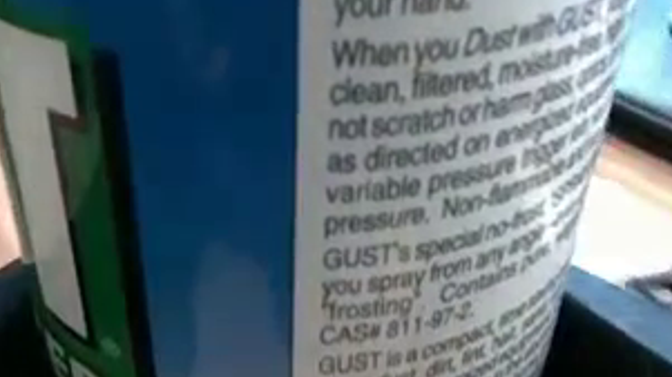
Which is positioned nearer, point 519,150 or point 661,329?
point 519,150

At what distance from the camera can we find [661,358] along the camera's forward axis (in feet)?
0.254

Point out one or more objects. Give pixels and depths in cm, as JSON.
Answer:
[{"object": "can", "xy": [298, 92], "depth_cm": 5.0}]

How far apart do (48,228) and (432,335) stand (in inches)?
1.40

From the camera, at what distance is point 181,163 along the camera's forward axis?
53 mm

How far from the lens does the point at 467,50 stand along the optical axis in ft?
0.170

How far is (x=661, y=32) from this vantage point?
318.9 centimetres

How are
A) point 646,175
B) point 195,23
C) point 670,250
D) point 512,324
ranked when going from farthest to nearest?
point 646,175
point 670,250
point 512,324
point 195,23

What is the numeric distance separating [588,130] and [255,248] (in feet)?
0.104

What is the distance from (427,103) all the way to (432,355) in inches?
0.98

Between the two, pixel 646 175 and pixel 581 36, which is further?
pixel 646 175

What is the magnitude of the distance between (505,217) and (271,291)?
21 mm

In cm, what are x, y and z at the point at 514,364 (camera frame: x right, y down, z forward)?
(1.7, 1.8, 7.7)

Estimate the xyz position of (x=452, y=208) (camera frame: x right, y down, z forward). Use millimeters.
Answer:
(9, 2, 59)

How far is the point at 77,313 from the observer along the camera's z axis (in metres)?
0.067

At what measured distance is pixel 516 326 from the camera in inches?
2.88

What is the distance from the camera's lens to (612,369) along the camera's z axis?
0.084 metres

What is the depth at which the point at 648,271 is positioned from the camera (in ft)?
1.207
